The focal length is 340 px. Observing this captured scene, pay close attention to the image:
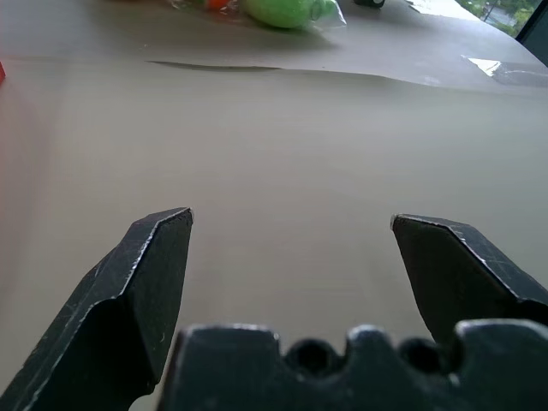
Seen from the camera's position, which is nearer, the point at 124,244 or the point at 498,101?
the point at 124,244

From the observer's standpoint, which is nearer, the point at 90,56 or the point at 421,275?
the point at 421,275

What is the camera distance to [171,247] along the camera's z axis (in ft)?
0.264

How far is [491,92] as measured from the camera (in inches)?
12.25

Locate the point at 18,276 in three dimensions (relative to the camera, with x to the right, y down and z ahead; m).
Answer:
(-0.081, 0.024, 0.109)

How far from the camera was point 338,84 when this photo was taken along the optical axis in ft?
0.855

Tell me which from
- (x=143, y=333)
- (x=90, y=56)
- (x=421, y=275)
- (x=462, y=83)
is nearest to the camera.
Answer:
(x=143, y=333)

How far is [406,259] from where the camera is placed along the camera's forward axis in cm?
9.4

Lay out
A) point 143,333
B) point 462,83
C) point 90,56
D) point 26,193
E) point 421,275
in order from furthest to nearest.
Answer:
point 462,83, point 90,56, point 26,193, point 421,275, point 143,333

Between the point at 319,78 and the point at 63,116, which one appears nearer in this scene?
the point at 63,116

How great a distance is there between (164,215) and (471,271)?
70mm

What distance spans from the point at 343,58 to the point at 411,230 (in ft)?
0.797

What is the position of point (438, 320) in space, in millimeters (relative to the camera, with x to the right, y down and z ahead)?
(39, 27, 78)

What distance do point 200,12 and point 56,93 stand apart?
0.553 feet

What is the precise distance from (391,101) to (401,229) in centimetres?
19.2

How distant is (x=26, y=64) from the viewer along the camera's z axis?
20.4cm

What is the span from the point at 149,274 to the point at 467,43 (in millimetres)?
463

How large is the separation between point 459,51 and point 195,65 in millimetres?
298

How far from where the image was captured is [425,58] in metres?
0.333

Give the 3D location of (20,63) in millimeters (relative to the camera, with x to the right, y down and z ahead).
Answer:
(-151, -85, 204)

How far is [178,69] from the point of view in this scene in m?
0.232

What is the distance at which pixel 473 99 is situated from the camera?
0.961 ft

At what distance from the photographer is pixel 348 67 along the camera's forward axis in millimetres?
283
